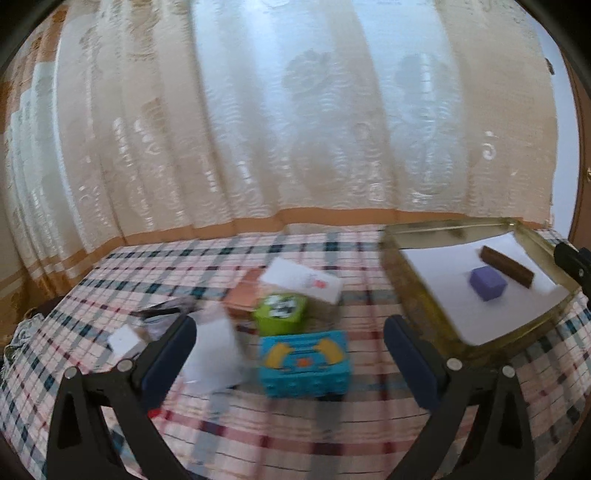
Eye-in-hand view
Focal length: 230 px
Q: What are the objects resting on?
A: They are resting on a plaid cloth.
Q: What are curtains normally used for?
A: Curtains are normally used to cover windows and block light.
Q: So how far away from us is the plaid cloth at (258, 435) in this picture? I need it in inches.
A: In camera coordinates, the plaid cloth at (258, 435) has a depth of 4.7 inches.
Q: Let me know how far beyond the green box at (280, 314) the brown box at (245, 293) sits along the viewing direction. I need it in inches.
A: The range offset of the brown box at (245, 293) beyond the green box at (280, 314) is 2.0 inches.
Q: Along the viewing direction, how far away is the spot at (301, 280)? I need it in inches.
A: The picture puts the spot at (301, 280) at a depth of 8.6 inches.
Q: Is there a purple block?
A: Yes, there is a small purple block.
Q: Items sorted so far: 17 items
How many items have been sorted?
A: 17 items
